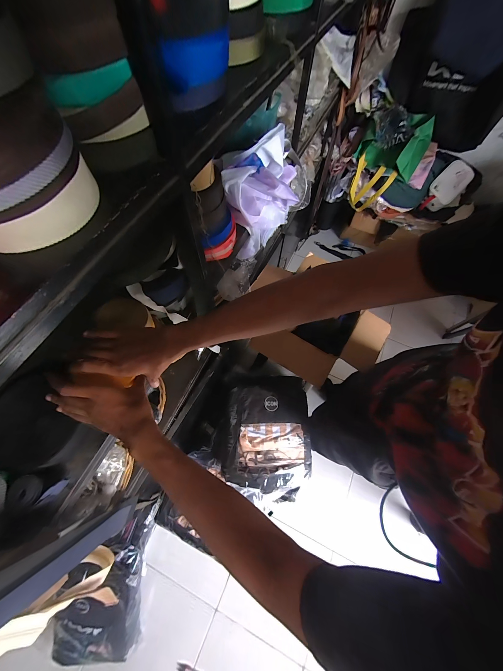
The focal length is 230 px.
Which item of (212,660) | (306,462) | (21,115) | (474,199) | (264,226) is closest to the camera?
(21,115)

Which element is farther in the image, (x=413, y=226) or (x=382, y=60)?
(x=413, y=226)

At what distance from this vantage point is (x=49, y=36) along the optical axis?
18.0 centimetres

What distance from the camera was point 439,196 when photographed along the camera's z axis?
54.81 inches

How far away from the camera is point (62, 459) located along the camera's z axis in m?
0.375

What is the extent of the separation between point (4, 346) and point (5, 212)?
111mm

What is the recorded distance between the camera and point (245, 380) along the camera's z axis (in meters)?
0.948

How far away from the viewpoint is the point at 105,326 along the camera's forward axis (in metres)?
0.385

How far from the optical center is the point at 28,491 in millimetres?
328

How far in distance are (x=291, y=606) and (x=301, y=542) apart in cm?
110.5

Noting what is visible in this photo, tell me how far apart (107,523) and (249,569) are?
0.962 feet

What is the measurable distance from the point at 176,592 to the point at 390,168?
7.878 ft

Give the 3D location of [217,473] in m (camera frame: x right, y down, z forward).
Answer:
(-0.136, 0.556, 0.932)

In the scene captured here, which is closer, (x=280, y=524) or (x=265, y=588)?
(x=265, y=588)

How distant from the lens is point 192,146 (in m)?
0.313

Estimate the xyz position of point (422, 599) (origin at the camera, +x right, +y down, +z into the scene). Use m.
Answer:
(0.127, 0.196, 0.171)

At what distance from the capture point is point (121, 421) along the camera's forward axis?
0.331 meters

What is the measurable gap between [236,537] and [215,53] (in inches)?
23.52

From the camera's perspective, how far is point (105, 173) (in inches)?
10.72

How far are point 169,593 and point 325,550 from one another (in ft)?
2.385

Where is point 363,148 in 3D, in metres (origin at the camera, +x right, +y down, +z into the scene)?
(0.633, -1.057, 1.301)

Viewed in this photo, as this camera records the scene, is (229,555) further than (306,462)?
No

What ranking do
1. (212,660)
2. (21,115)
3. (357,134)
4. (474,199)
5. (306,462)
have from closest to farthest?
(21,115) < (306,462) < (212,660) < (357,134) < (474,199)
